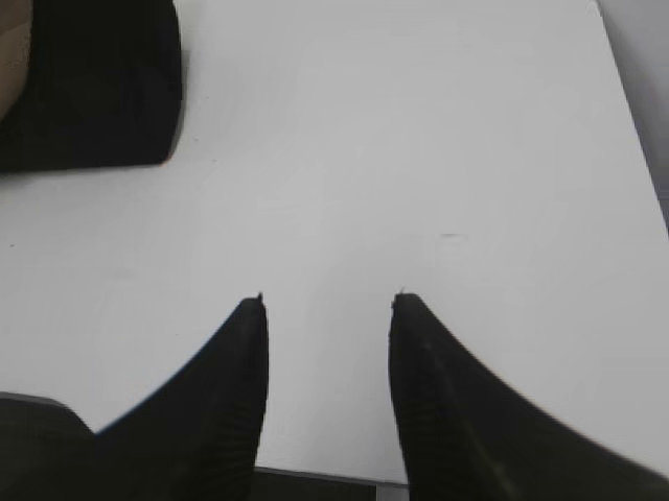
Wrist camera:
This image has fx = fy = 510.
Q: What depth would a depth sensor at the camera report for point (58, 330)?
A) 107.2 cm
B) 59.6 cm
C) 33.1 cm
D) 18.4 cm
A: C
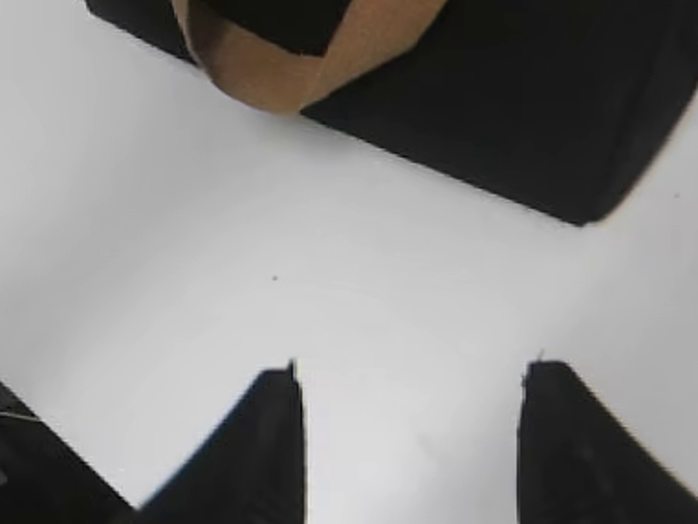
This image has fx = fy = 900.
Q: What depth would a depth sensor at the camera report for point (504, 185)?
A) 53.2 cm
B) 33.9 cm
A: B
